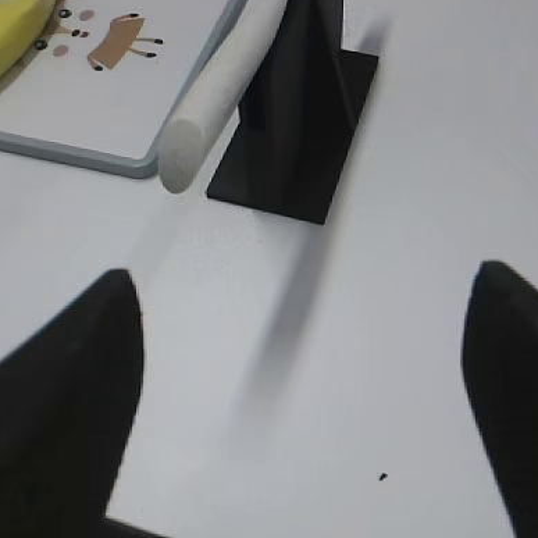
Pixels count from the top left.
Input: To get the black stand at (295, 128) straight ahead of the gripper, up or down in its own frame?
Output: Down.
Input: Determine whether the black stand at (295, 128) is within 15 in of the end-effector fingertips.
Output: Yes.
